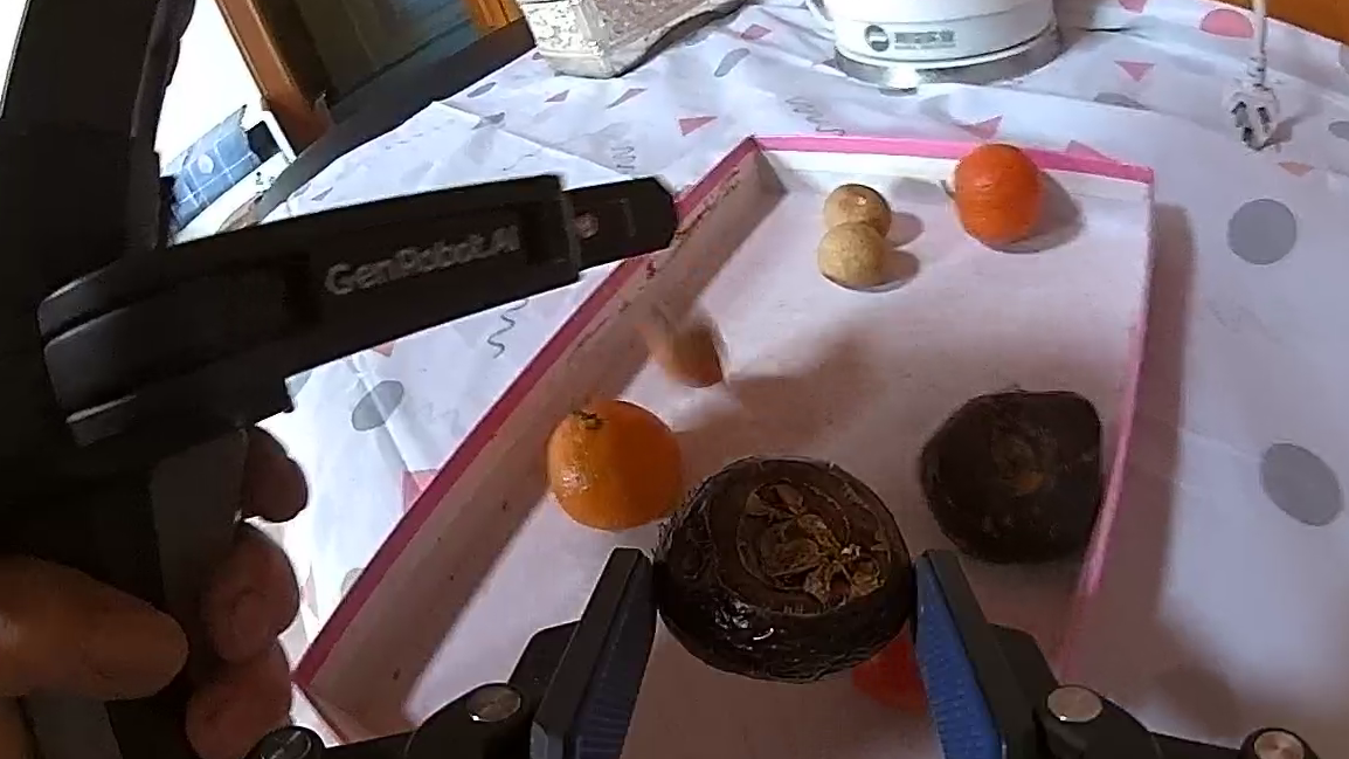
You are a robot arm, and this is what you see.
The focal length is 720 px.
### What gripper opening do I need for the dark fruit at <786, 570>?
~4.2 cm

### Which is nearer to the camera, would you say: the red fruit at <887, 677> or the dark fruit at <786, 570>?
The dark fruit

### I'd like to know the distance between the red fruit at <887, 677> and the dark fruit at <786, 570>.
~5.9 cm

